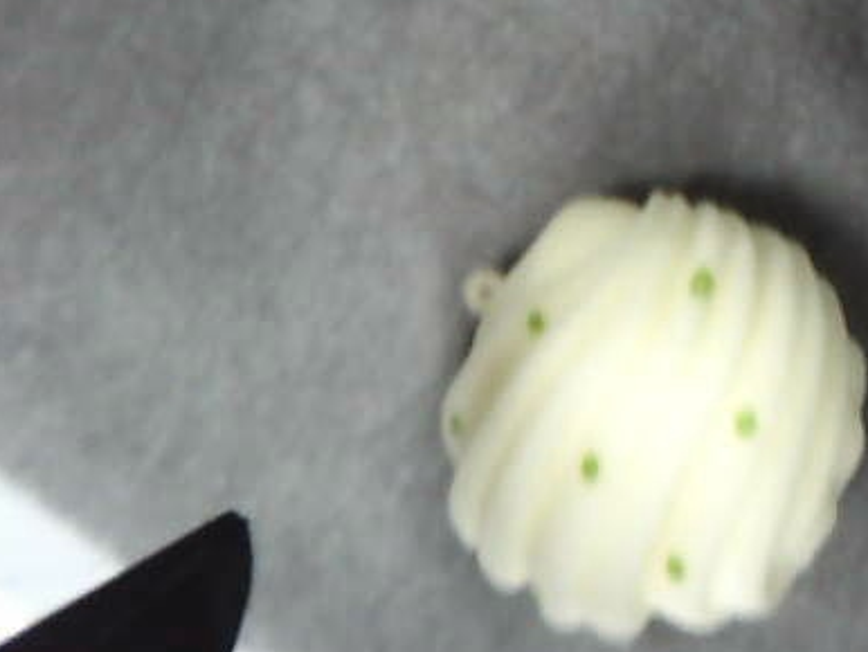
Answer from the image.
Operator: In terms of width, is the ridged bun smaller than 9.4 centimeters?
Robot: yes
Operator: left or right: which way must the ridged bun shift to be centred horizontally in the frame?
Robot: left
